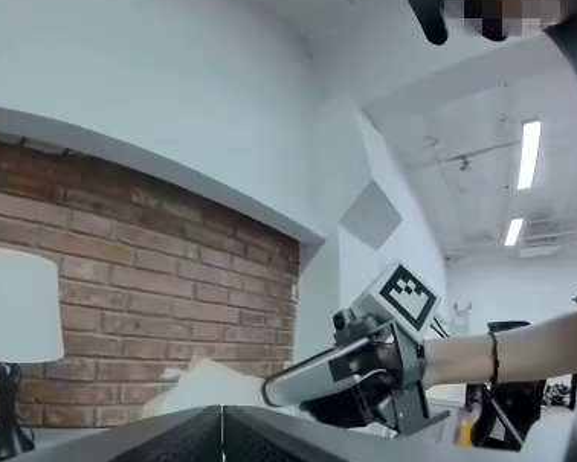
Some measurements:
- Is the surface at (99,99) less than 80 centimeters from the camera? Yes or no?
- Yes.
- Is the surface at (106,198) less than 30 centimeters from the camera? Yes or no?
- No.
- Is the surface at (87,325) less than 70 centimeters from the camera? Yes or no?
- Yes.
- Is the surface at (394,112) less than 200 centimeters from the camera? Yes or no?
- Yes.
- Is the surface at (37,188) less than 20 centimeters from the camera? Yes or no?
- No.
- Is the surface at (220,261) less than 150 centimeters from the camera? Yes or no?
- Yes.
